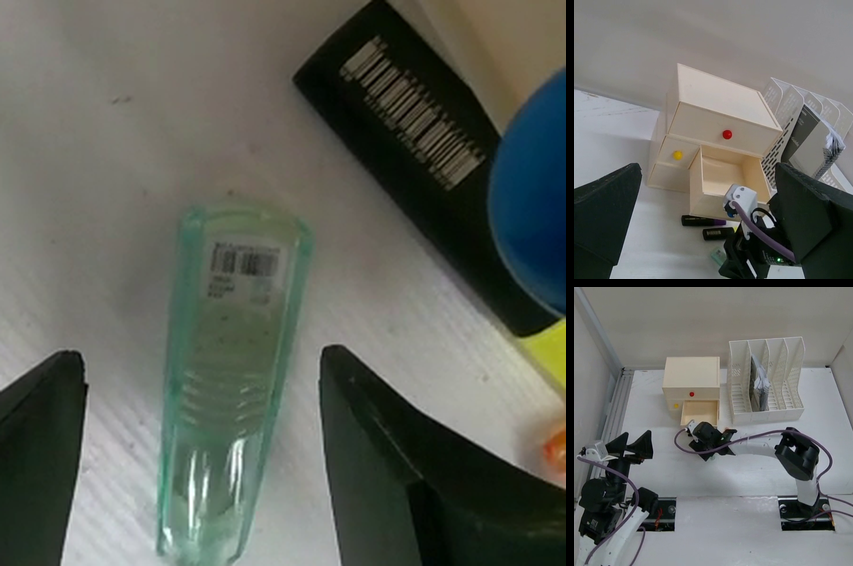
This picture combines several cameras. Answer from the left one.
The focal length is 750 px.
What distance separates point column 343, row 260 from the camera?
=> Relative to the camera, point column 343, row 260 sits at a depth of 16.3 centimetres.
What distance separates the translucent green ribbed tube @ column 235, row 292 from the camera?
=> Relative to the camera, the translucent green ribbed tube @ column 235, row 292 sits at a depth of 14.9 centimetres.
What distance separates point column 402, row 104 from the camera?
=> Relative to the camera, point column 402, row 104 sits at a depth of 14.3 centimetres.
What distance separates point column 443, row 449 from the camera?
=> Relative to the camera, point column 443, row 449 sits at a depth of 9.3 centimetres.
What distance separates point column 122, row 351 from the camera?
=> Relative to the camera, point column 122, row 351 sits at a depth of 16.2 centimetres.
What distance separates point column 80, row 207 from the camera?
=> Relative to the camera, point column 80, row 207 sits at a depth of 15.2 centimetres.
